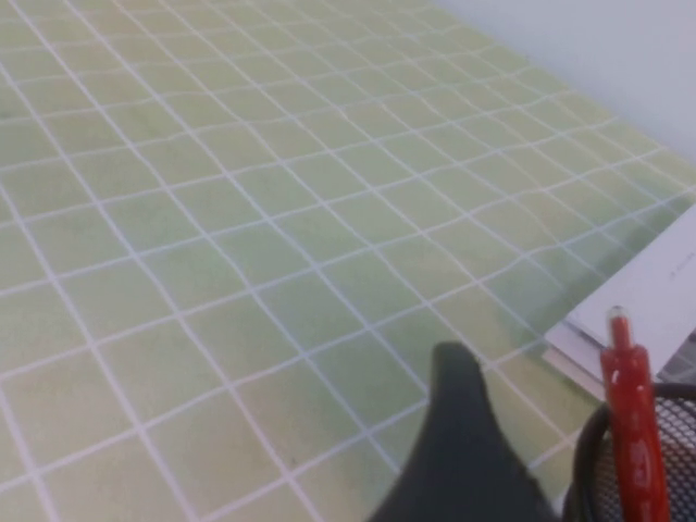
- From where the camera stands, is the point at (546,353) or the point at (65,461) closer?
= point at (65,461)
- In this picture, how far from the camera is the point at (694,360)? I need it in centimetres. Digits only.
= 31.5
- Let me know the depth of the point at (308,487). I need it in centimetres. Digits only.
= 25.6
- Give the depth of the point at (683,492) relative to the camera. I need it in centimetres. Digits only.
= 22.2
- Which object has the greater depth, the point at (190,245) or the point at (216,33)?
= point at (216,33)
- Determine the distance from the point at (308,487) to the point at (546,353). I need it in centimetres. Digits only.
= 13.9
- The point at (694,360) is how far from the point at (65,461)? I need it in centimetres. Digits only.
= 27.9
